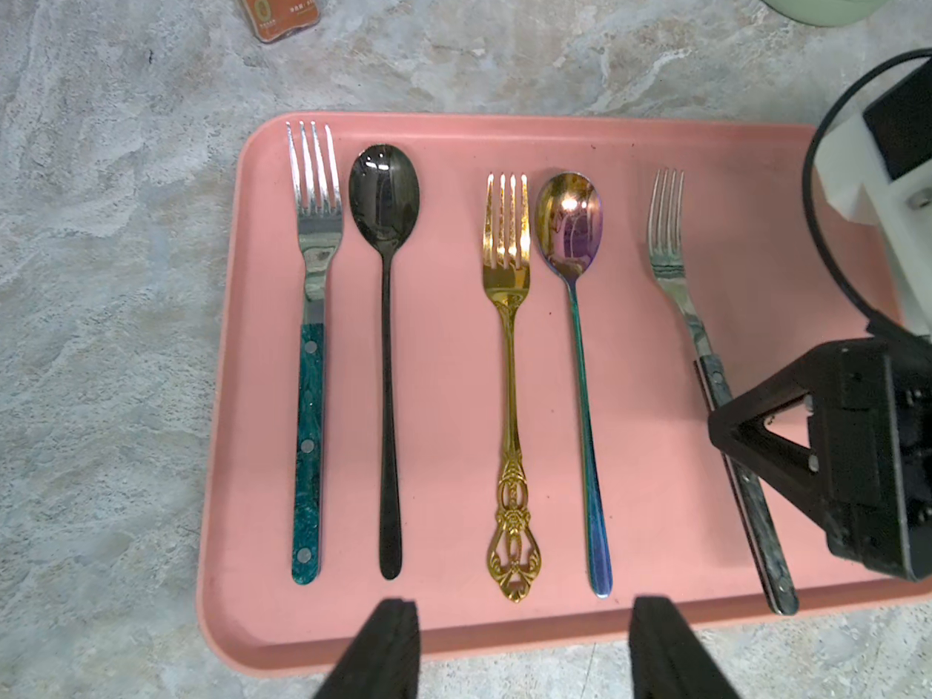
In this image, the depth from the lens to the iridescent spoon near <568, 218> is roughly 27.6 cm.
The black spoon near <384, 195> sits 26.9 cm from the camera.
